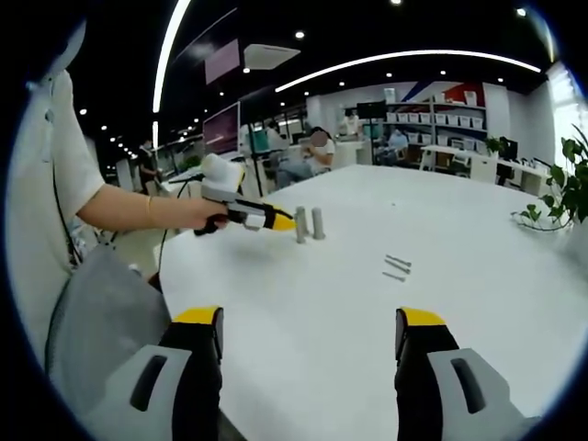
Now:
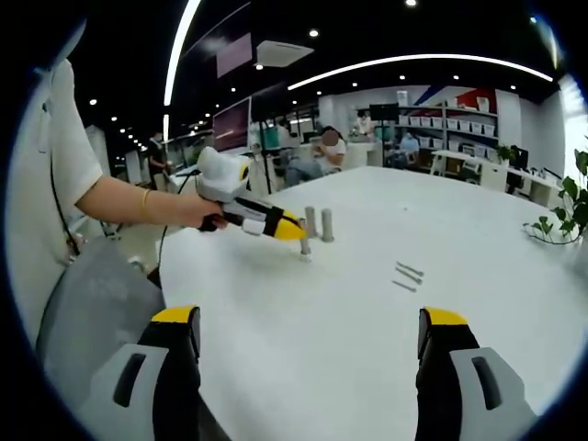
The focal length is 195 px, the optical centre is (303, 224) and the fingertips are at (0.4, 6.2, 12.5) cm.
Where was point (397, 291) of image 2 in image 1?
[386, 282]
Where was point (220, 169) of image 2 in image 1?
[224, 172]
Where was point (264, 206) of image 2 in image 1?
[261, 204]
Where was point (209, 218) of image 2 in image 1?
[212, 218]
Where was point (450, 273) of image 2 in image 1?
[438, 263]
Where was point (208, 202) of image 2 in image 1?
[213, 203]
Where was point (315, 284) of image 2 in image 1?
[309, 278]
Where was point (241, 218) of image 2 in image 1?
[244, 214]
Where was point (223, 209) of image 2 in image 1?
[229, 208]
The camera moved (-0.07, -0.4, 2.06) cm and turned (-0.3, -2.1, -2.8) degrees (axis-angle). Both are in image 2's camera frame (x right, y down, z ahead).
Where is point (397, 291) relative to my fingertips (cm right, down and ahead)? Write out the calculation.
Match in image 1: (386, 282)
Lens distortion: too large to triangulate
Estimated depth: about 24.1 cm
Right of the camera: about 13.2 cm
Down from the camera: about 9.5 cm
Offset = (right, down, depth) - fingertips = (13.2, 9.5, 24.1) - (0.4, 6.2, 12.5) = (12.8, 3.3, 11.6) cm
Between the fingers? no
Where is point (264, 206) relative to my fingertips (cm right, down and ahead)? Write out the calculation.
Match in image 1: (261, 204)
Lens distortion: small
Corrected for the turn = (261, 204) rotated by (0.3, 2.1, 2.8) degrees = (269, 201)
Parallax in x = 269 - 264 = 5 px, too small to triangulate
Estimated depth: about 31.4 cm
Right of the camera: about -6.4 cm
Down from the camera: about -3.0 cm
Offset = (right, down, depth) - fingertips = (-6.4, -3.0, 31.4) - (0.4, 6.2, 12.5) = (-6.8, -9.2, 18.9) cm
Between the fingers? no
